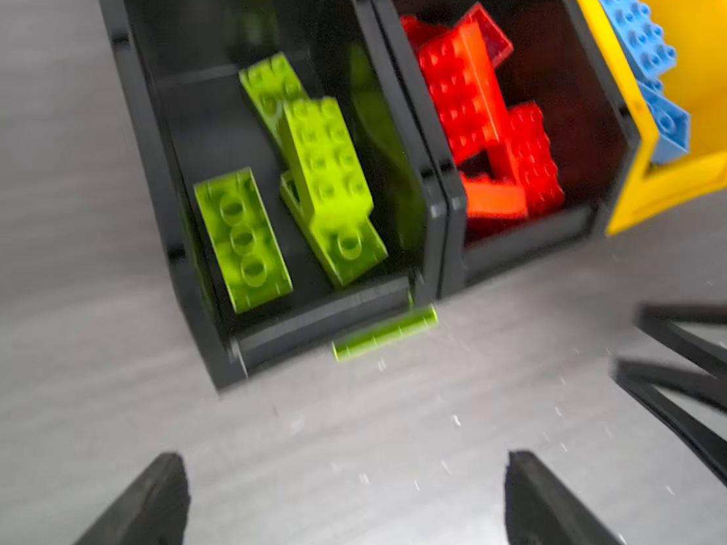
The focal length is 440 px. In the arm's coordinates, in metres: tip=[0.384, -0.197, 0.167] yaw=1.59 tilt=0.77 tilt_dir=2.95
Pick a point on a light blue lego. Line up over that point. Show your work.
Light blue lego: pixel (640, 34)
Where the gripper would land: (279, 416)
Gap right in the image ≈ 0.224 m
Gap up in the image ≈ 0.218 m
Image right, in the arm's axes = (cos(yaw), sin(yaw)) = (cos(1.59), sin(1.59)) = (-0.019, 1.000)
Image up, in the arm's axes = (-sin(yaw), cos(yaw)) = (-1.000, -0.019)
Move = gap right × image right + gap up × image up = 0.224 × (-0.019, 1.000) + 0.218 × (-1.000, -0.019) = (-0.222, 0.220) m
New position = tip + move = (0.384, -0.197) + (-0.222, 0.220) = (0.162, 0.023) m
Length of the move = √((-0.222)² + 0.220²) = 0.313 m
Lined up to begin with (within 0.02 m)? 0.313 ≥ 0.02, so no
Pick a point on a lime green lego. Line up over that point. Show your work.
Lime green lego: pixel (231, 205)
Where the gripper would land: (279, 416)
Gap right in the image ≈ -0.031 m
Gap up in the image ≈ 0.102 m
Image right, in the arm's axes = (cos(yaw), sin(yaw)) = (cos(1.59), sin(1.59)) = (-0.019, 1.000)
Image up, in the arm's axes = (-sin(yaw), cos(yaw)) = (-1.000, -0.019)
Move = gap right × image right + gap up × image up = -0.031 × (-0.019, 1.000) + 0.102 × (-1.000, -0.019) = (-0.101, -0.033) m
New position = tip + move = (0.384, -0.197) + (-0.101, -0.033) = (0.283, -0.230) m
Length of the move = √((-0.101)² + (-0.033)²) = 0.106 m
Lined up to begin with (within 0.02 m)? 0.106 ≥ 0.02, so no
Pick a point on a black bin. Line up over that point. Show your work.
Black bin: pixel (196, 21)
Where the gripper would land: (279, 416)
Gap right in the image ≈ -0.052 m
Gap up in the image ≈ 0.186 m
Image right, in the arm's axes = (cos(yaw), sin(yaw)) = (cos(1.59), sin(1.59)) = (-0.019, 1.000)
Image up, in the arm's axes = (-sin(yaw), cos(yaw)) = (-1.000, -0.019)
Move = gap right × image right + gap up × image up = -0.052 × (-0.019, 1.000) + 0.186 × (-1.000, -0.019) = (-0.185, -0.056) m
New position = tip + move = (0.384, -0.197) + (-0.185, -0.056) = (0.199, -0.253) m
Length of the move = √((-0.185)² + (-0.056)²) = 0.193 m
Lined up to begin with (within 0.02 m)? 0.193 ≥ 0.02, so no
